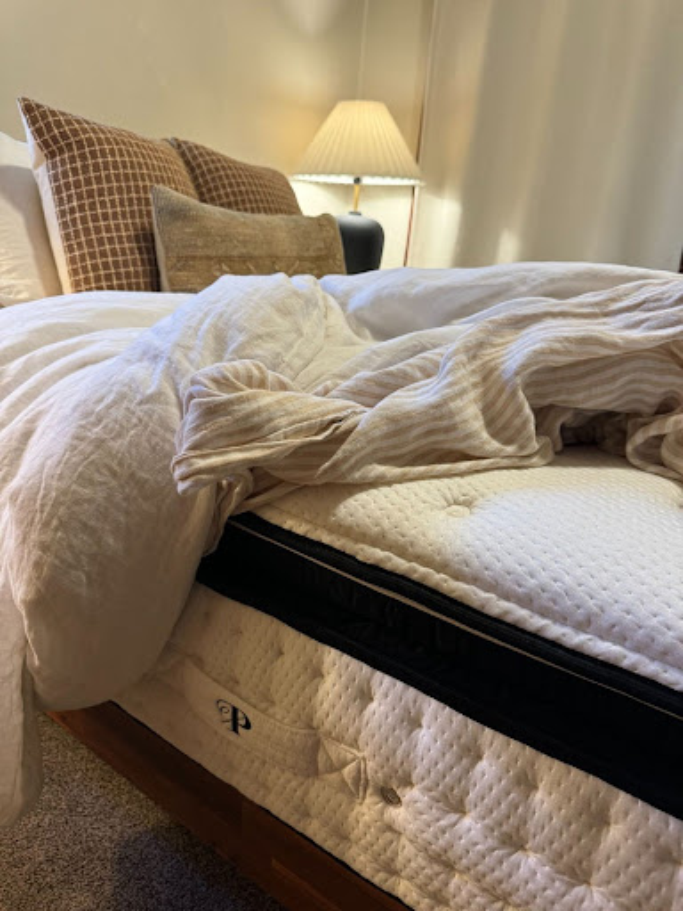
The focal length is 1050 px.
Is the table lamp small enough across to fit a 0.6 meters opening? Return a boolean. Answer: True
How big is the pillow sham at x=237, y=242 along its longest side? Use metres. Answer: It's about 0.43 meters long.
would the beige checked throw pillow at x=100, y=198 be more than 0.9 meters across
Return a boolean. Answer: False
